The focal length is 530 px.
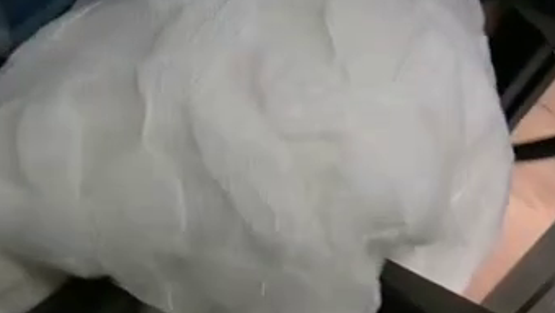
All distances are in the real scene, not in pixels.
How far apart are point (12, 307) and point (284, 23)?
65mm

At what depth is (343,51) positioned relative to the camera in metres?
0.088

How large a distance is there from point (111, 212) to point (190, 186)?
1.3cm

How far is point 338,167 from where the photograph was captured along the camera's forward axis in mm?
83

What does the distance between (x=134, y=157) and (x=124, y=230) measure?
0.036ft

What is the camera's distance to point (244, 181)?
7.8cm

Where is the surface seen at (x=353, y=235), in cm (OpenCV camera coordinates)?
(1.1, 1.2, 8.4)

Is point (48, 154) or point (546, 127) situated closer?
point (48, 154)

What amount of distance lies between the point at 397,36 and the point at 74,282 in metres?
0.067

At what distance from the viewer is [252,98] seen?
3.20 inches

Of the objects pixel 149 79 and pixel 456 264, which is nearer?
pixel 149 79

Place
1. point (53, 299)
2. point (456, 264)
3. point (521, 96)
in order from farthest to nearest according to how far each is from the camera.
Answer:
point (521, 96) → point (456, 264) → point (53, 299)

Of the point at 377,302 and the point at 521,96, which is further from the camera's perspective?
the point at 521,96

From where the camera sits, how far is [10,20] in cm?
8.9

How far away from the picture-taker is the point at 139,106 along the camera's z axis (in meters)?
0.078

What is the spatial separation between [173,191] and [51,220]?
0.020 metres

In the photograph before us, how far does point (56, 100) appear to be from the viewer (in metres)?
0.078

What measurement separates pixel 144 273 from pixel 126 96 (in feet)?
0.089

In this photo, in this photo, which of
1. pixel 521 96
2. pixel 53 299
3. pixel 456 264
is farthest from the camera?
pixel 521 96

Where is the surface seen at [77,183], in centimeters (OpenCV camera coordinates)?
(-3.0, 0.4, 7.7)

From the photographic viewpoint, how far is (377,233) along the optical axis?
87 mm

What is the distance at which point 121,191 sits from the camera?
77 millimetres

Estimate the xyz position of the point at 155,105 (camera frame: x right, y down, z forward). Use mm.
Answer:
(-18, -8, 78)
